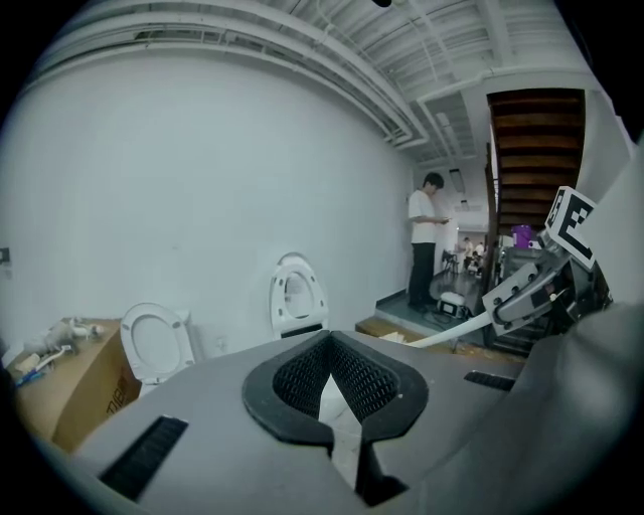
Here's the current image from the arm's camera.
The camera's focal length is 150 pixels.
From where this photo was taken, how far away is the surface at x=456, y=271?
388.3 centimeters
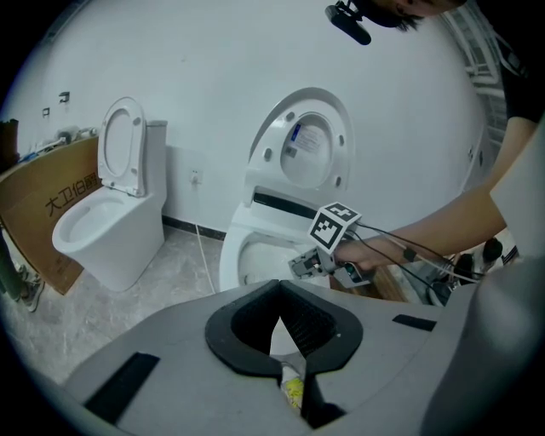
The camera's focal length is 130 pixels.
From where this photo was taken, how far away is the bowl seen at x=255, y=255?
56.1 centimeters
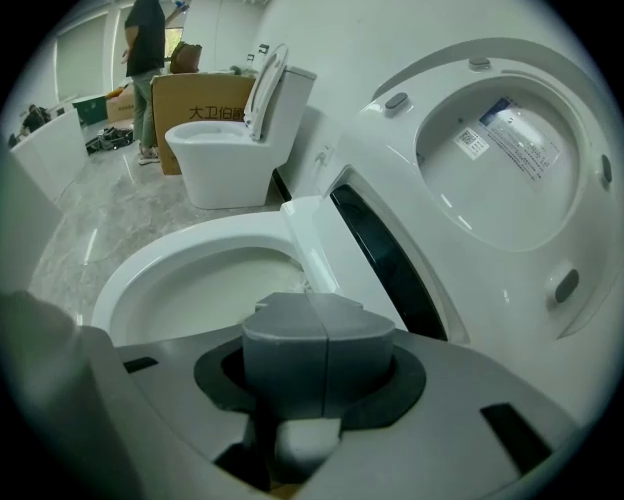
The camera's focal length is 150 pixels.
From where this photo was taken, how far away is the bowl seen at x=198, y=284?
28.1 centimeters
